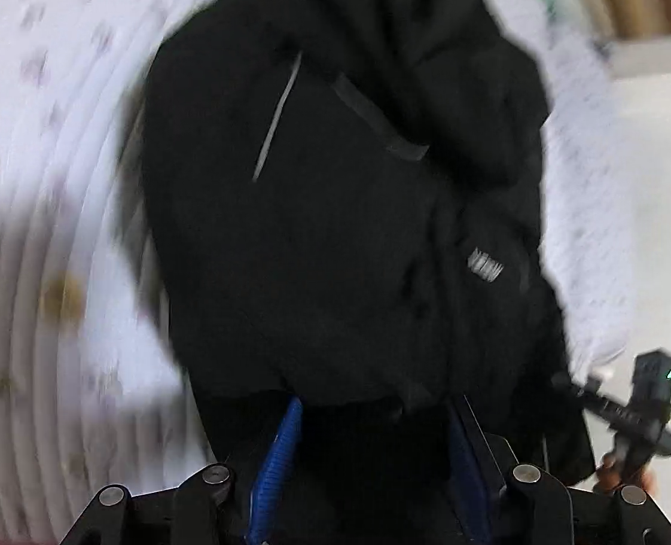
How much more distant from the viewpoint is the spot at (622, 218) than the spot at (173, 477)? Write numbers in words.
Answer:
fifty-six centimetres
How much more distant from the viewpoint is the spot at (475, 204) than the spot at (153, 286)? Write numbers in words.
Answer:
fourteen centimetres
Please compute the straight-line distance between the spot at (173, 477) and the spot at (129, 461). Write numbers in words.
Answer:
three centimetres
